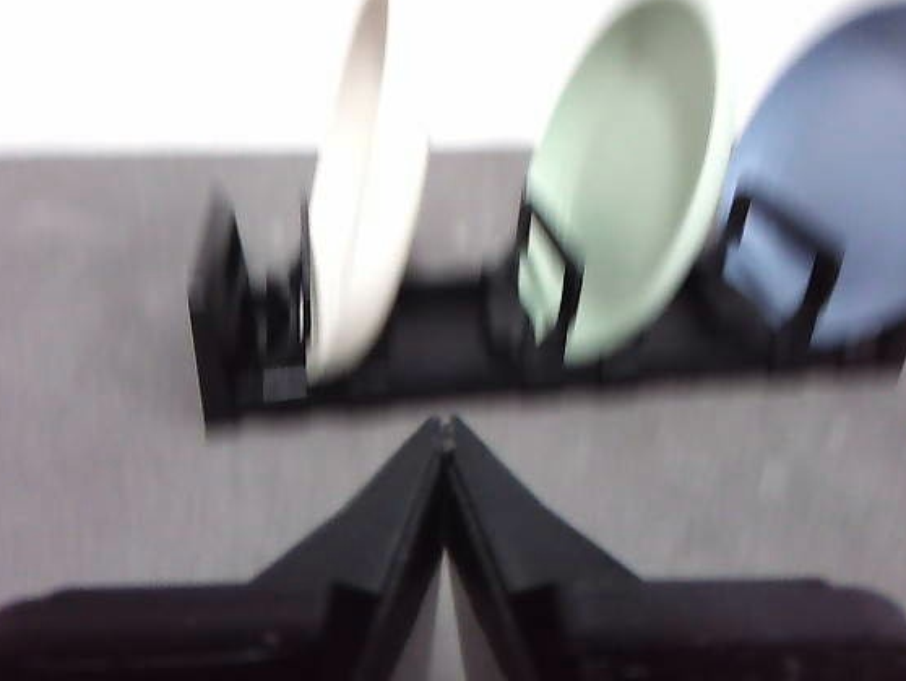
Question: Along the approach vector, what's the offset from the TCP to the blue plate? If something is missing from the image, reply N/A.
Answer: About 34.7cm.

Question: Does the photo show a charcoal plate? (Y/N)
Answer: N

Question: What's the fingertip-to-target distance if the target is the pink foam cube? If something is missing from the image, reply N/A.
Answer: N/A

